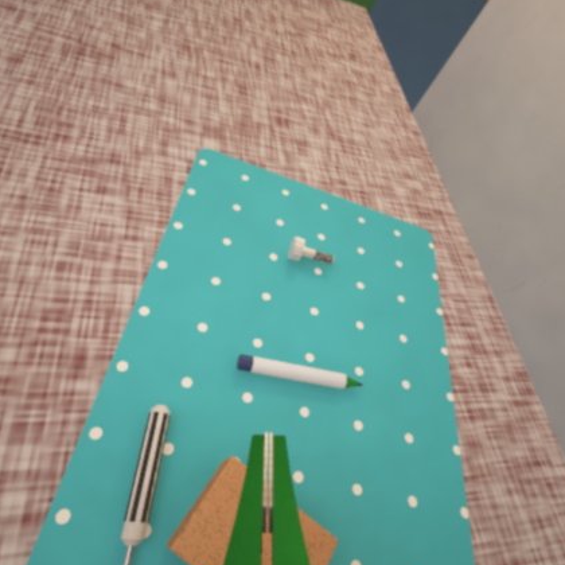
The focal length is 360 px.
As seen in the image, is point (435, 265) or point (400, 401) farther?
point (435, 265)

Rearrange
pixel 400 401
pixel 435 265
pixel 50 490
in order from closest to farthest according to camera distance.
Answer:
pixel 50 490
pixel 400 401
pixel 435 265

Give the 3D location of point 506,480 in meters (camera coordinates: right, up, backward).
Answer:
(0.169, -0.150, -0.267)

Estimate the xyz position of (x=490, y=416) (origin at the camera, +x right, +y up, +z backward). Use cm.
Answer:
(17.1, -11.1, -29.5)

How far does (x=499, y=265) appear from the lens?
643mm

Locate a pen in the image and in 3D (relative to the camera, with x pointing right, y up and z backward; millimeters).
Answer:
[295,371], at (9, -62, -243)

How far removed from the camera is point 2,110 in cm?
29.4

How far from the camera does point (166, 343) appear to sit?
233mm

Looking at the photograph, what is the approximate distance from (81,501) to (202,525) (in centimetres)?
6.7

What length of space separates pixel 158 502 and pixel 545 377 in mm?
588

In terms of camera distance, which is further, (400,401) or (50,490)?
(400,401)

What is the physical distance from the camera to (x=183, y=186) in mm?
317

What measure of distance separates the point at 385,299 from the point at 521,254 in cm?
41.8

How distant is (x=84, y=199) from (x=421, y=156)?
15.89 inches

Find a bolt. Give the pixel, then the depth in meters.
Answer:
[307,253], 0.304 meters

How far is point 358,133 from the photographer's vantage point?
0.461m

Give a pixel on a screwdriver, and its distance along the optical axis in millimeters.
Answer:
(139, 509), 170 millimeters

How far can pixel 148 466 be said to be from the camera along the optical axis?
0.597 ft

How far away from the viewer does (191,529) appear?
6.30 inches

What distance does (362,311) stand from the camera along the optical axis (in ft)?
1.005
